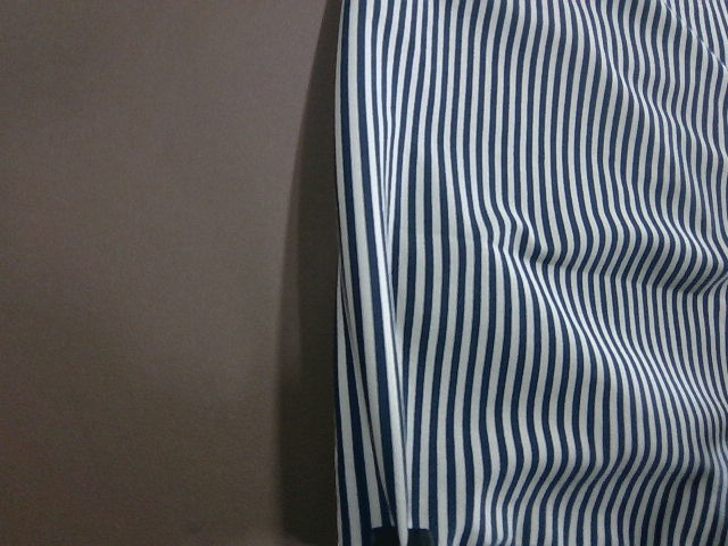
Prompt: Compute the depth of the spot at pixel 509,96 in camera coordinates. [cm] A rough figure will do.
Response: 23 centimetres.

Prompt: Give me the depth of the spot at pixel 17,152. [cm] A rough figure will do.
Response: 16 centimetres.

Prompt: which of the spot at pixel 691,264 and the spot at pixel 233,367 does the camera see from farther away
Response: The spot at pixel 691,264.

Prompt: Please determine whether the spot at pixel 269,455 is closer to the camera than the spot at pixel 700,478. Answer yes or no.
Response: Yes.

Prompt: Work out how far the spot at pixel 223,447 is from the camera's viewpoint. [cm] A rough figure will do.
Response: 17 centimetres.

